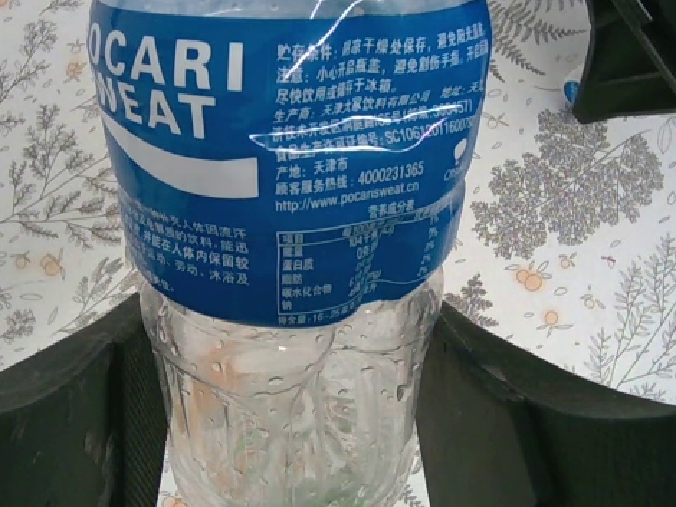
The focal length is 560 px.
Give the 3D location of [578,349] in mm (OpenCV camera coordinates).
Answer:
(148, 59, 367)

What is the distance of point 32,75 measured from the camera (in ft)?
1.148

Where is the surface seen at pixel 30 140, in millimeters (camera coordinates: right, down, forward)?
(-200, -74, 346)

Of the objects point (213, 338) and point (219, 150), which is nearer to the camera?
point (219, 150)

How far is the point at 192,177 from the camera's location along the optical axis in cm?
7.2

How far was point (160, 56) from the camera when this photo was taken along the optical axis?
65 mm

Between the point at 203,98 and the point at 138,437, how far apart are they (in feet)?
0.242

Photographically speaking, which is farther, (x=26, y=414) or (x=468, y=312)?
(x=468, y=312)

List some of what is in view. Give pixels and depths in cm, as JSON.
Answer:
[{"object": "blue bottle", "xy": [289, 163], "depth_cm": 6.9}]

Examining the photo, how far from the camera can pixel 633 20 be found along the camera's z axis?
0.277m

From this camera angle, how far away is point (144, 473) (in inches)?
4.46

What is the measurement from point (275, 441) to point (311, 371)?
0.020 metres

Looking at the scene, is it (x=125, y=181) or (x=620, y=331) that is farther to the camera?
(x=620, y=331)

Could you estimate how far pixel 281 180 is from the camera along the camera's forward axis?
0.229 feet

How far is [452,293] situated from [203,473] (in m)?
0.264

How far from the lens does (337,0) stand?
6.4cm

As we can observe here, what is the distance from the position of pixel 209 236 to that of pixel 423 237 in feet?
0.106

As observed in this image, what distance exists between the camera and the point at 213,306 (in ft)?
0.275
